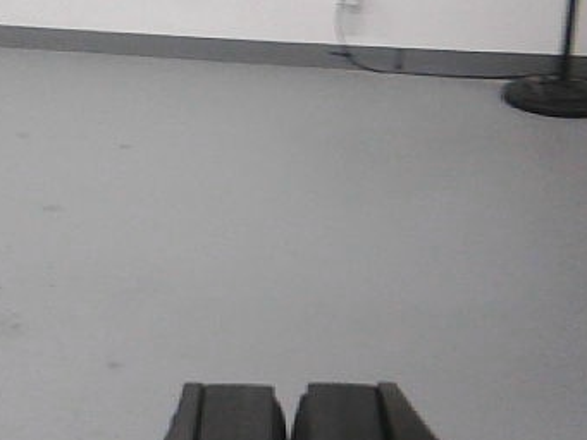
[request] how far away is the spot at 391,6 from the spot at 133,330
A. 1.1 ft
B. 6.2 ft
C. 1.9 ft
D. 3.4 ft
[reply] B. 6.2 ft
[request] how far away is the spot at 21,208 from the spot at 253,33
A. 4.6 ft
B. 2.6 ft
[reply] A. 4.6 ft
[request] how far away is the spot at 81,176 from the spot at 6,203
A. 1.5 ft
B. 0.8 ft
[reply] B. 0.8 ft
